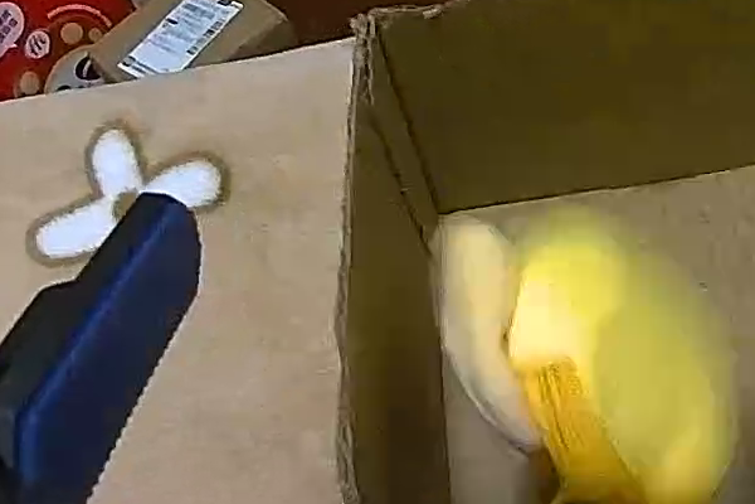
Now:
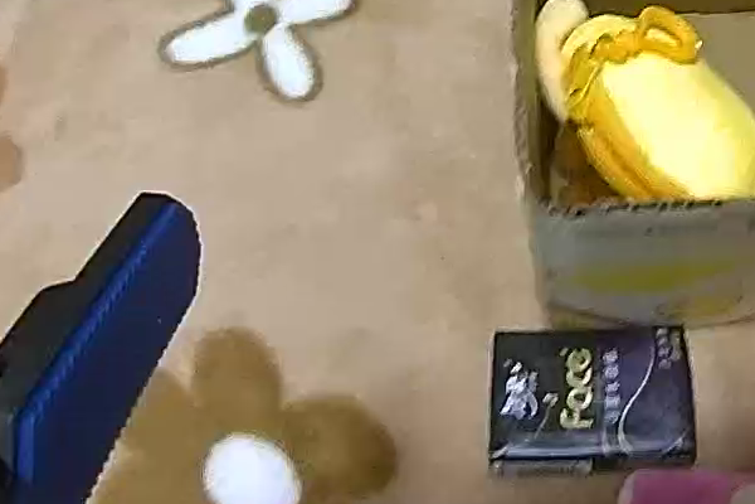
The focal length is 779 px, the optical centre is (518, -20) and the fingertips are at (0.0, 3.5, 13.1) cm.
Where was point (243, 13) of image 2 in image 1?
[110, 199]
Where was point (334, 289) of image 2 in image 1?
out of view
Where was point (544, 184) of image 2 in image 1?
[389, 500]
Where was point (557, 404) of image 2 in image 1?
out of view
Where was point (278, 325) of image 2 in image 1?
out of view
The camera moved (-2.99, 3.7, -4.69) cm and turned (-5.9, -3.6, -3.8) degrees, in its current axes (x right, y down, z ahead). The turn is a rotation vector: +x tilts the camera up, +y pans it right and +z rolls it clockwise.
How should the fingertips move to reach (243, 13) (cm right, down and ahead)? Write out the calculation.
Same point in image 1: (110, 199)
Lens distortion: too large to triangulate
Depth ≈ 36.0 cm
Right of the camera ≈ -13.3 cm
Down from the camera ≈ 1.6 cm
Offset = (right, down, depth) − fingertips = (-13.3, 1.6, 36.0) − (0.0, 3.5, 13.1) = (-13.3, -1.9, 22.9) cm
If I closed now, would that point be between the fingertips? no
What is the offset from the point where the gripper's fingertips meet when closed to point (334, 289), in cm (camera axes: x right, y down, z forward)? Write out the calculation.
Same point in image 1: out of view, so can't triangulate
Depth ≈ 26.5 cm
Right of the camera ≈ -6.8 cm
Down from the camera ≈ 11.4 cm
Offset = (right, down, depth) − fingertips = (-6.8, 11.4, 26.5) − (0.0, 3.5, 13.1) = (-6.8, 7.9, 13.4) cm
If I closed now, would that point be between the fingertips? no
